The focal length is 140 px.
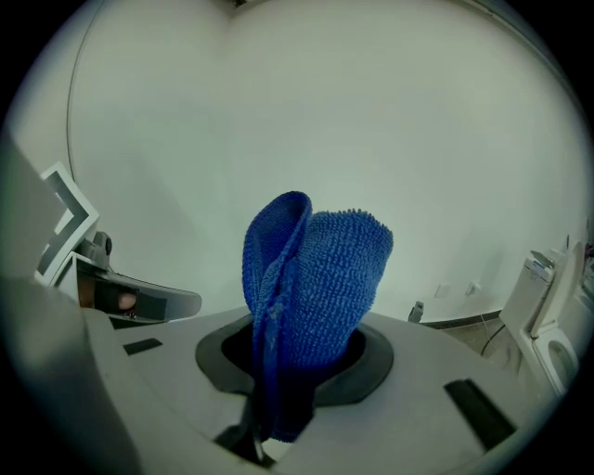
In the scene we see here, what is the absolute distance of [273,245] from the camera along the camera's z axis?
0.088 m

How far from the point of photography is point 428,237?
0.521m

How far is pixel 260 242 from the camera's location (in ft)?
0.286

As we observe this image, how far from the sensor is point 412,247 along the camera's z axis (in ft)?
1.808

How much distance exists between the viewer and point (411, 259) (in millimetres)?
569

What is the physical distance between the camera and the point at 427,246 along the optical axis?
53.5 cm

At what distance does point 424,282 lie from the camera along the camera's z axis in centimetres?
59.3

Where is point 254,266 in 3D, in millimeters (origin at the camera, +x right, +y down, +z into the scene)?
(-26, 19, 81)

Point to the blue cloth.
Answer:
(311, 288)

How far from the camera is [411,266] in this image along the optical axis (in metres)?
0.580

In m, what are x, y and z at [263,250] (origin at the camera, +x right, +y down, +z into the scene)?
(-0.021, 0.010, 0.086)

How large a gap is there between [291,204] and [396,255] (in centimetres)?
69.0
